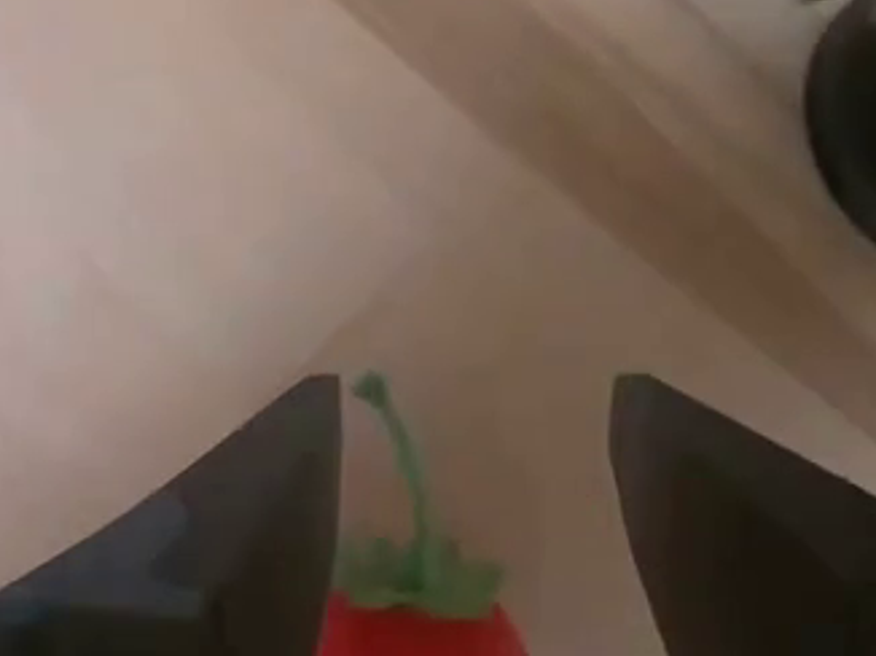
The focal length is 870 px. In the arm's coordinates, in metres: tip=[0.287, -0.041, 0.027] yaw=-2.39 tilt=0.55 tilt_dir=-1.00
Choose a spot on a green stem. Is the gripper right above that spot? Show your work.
Green stem: pixel (420, 571)
Going straight down, the gripper lands at: (434, 401)
Gap right in the picture: about -0.003 m
Gap up in the picture: about -0.029 m
Picture right, in the arm's axes = (cos(yaw), sin(yaw)) = (cos(-2.39), sin(-2.39)) = (-0.731, -0.683)
Picture up, in the arm's axes = (-sin(yaw), cos(yaw)) = (0.683, -0.731)
Move = gap right * picture right + gap up * picture up = -0.003 * (-0.731, -0.683) + (-0.029) * (0.683, -0.731) = (-0.018, 0.023) m
Goal = tip + move = (0.287, -0.041) + (-0.018, 0.023) = (0.269, -0.018) m
Length of the move = sqrt((-0.018)^2 + 0.023^2) = 0.029 m
Lined up (within 0.02 m)? 0.029 >= 0.02, so no
